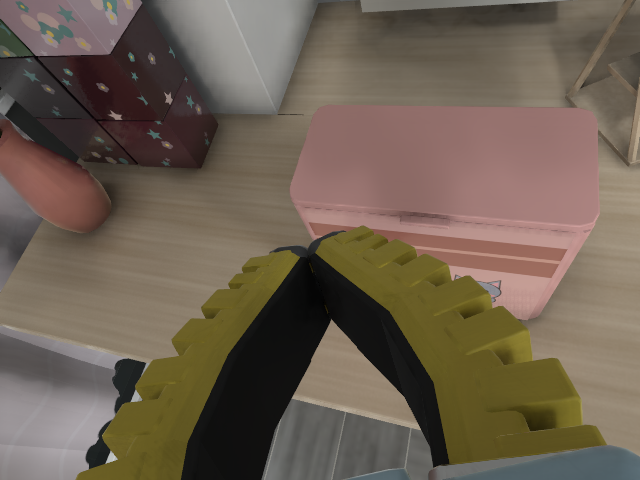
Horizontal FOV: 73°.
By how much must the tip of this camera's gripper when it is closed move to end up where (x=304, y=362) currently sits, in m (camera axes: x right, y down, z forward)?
(-0.004, 0.021, -0.017)

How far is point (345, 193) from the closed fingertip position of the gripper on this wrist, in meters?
0.098

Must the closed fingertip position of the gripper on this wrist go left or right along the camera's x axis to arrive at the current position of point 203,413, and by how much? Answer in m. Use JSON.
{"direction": "left", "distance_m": 0.023}

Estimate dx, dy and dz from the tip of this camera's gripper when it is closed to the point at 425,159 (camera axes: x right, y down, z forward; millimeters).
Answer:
(55, -55, 88)

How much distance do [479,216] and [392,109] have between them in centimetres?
8.4

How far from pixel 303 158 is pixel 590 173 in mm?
143

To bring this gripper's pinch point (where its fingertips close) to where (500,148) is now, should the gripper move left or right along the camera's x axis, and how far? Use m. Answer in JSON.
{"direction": "right", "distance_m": 0.091}

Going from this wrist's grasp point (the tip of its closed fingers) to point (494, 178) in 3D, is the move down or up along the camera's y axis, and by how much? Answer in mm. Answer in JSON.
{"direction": "up", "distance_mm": 43}

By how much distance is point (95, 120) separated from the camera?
1.368 feet

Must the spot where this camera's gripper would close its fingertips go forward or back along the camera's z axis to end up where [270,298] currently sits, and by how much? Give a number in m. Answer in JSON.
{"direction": "back", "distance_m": 0.025}

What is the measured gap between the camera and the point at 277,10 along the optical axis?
437mm

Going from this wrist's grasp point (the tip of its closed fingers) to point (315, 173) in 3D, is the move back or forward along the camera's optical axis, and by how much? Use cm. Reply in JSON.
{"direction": "forward", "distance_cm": 10.1}

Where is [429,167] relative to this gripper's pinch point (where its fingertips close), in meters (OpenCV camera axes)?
(0.056, -0.051, 0.085)

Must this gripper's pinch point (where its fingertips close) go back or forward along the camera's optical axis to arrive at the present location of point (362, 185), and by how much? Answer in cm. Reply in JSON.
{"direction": "forward", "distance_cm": 9.0}

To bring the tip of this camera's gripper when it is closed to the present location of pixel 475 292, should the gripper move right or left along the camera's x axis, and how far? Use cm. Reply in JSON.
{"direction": "right", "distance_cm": 3.1}

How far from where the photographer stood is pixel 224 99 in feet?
1.517

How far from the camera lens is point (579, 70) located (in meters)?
0.396

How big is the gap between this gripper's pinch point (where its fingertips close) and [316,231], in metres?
0.123

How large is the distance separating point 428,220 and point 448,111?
68 millimetres

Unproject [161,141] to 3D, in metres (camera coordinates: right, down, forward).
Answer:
(-0.153, -0.095, 0.420)
